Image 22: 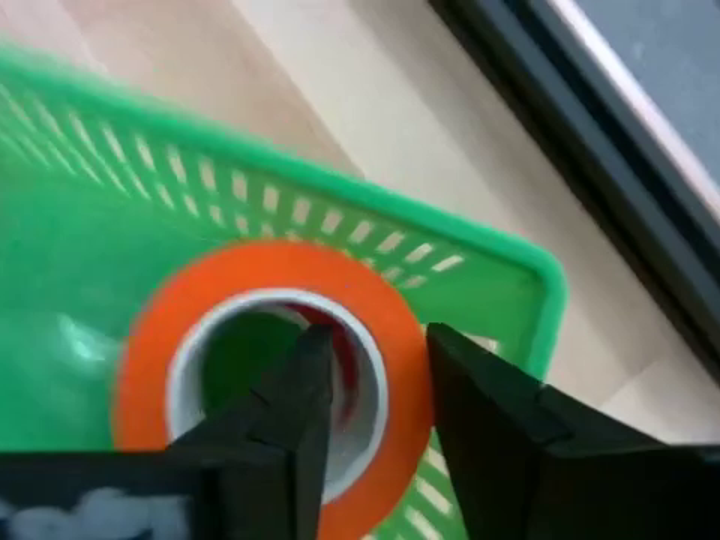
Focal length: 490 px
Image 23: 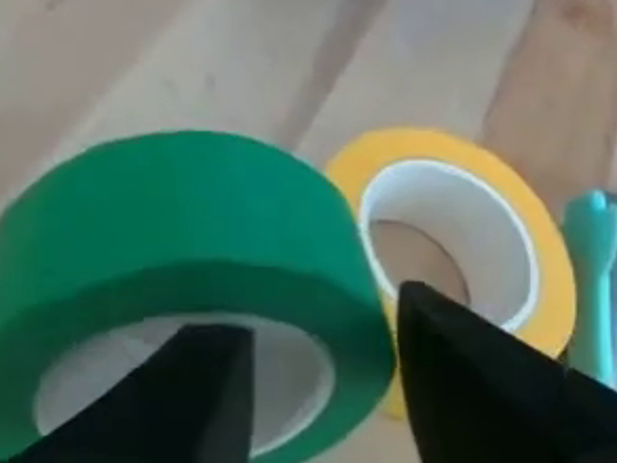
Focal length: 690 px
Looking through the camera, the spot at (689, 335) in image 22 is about 16.1 centimetres away.
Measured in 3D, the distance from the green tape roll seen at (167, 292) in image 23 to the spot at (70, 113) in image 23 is 8.8 centimetres.
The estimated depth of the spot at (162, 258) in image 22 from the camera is 14.4 centimetres.
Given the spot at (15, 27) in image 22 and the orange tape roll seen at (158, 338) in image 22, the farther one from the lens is the spot at (15, 27) in image 22.
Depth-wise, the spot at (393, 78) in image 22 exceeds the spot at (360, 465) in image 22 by 6.9 centimetres.
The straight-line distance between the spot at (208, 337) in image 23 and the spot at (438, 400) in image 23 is 3.0 centimetres.
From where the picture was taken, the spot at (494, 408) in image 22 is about 7.2 centimetres away.
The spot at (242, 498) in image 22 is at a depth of 4.1 centimetres.
